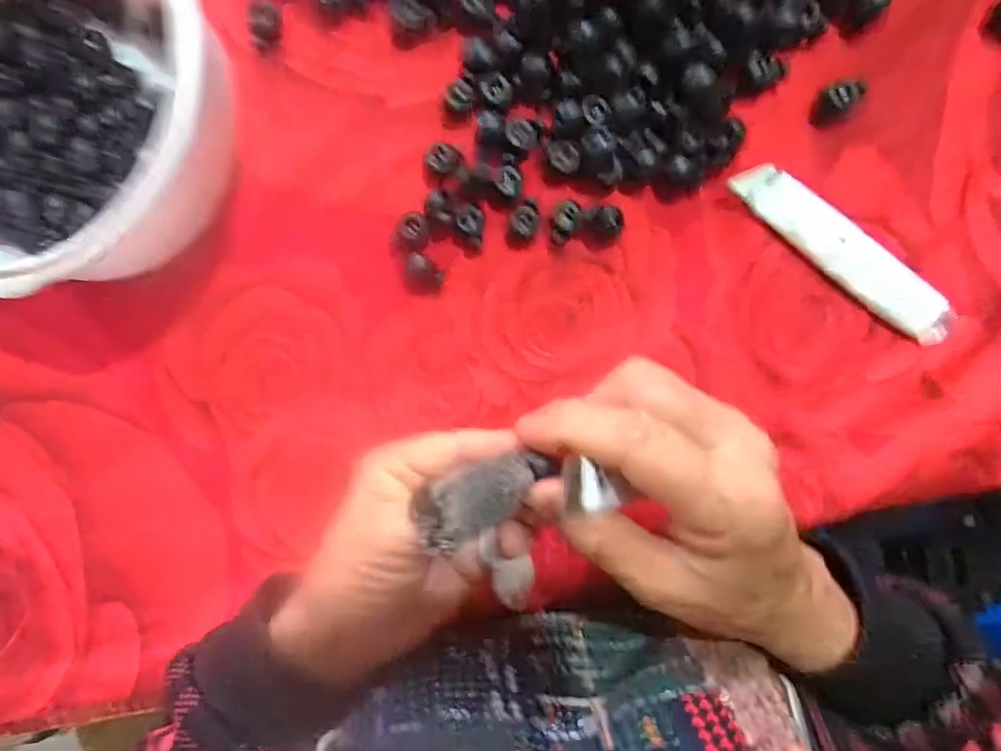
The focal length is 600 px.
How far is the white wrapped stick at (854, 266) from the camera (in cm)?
26.4
